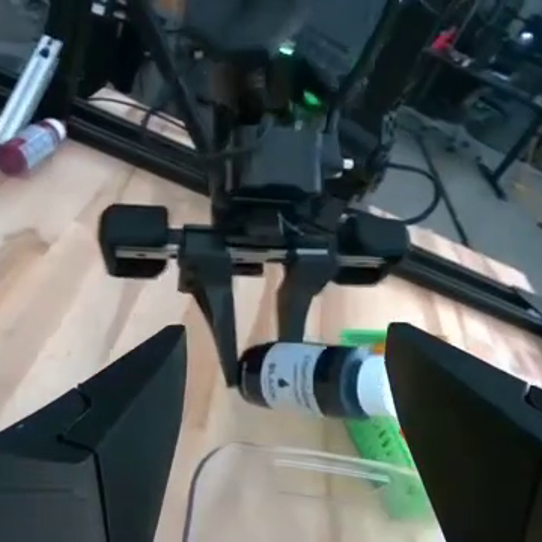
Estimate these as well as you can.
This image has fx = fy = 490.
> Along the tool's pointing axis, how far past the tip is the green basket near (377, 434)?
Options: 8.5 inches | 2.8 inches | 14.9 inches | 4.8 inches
8.5 inches
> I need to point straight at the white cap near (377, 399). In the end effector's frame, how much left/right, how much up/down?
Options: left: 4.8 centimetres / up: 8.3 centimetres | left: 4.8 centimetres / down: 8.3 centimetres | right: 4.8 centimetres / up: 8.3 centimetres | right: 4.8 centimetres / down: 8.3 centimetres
right: 4.8 centimetres / down: 8.3 centimetres
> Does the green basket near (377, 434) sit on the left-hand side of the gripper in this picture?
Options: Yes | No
No
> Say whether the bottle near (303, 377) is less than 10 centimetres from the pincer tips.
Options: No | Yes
No
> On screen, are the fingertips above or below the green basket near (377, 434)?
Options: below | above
above
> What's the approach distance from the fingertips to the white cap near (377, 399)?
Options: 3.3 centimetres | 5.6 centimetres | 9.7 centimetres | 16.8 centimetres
9.7 centimetres
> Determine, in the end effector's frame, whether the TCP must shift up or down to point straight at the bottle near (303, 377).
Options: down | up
down
